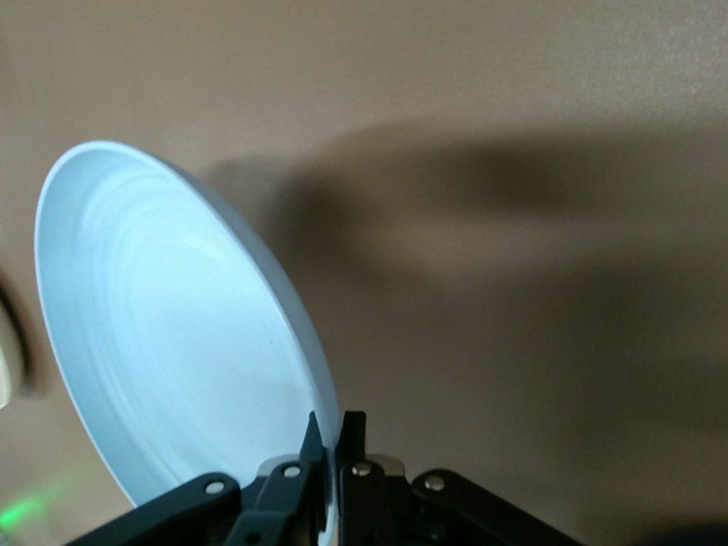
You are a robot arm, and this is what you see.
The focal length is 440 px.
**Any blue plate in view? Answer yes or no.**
yes

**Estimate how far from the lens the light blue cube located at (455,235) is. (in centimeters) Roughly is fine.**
not in view

